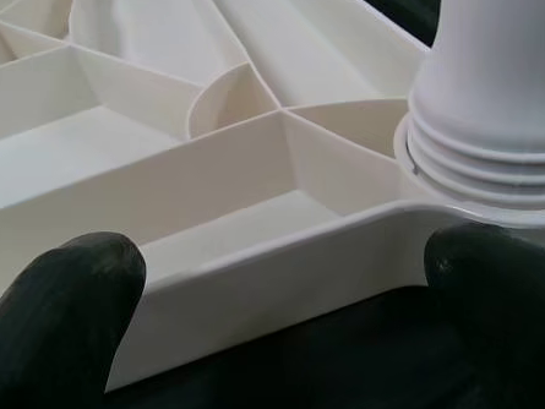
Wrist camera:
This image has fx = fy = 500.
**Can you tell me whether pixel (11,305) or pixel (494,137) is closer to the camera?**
Pixel (11,305).

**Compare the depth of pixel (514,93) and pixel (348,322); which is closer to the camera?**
Pixel (514,93).

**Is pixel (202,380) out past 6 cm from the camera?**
Yep.

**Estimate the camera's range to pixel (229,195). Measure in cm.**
16 cm.

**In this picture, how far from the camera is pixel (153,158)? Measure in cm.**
15 cm.

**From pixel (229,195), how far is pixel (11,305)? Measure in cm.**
10 cm.

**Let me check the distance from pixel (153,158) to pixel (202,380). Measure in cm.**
6 cm.

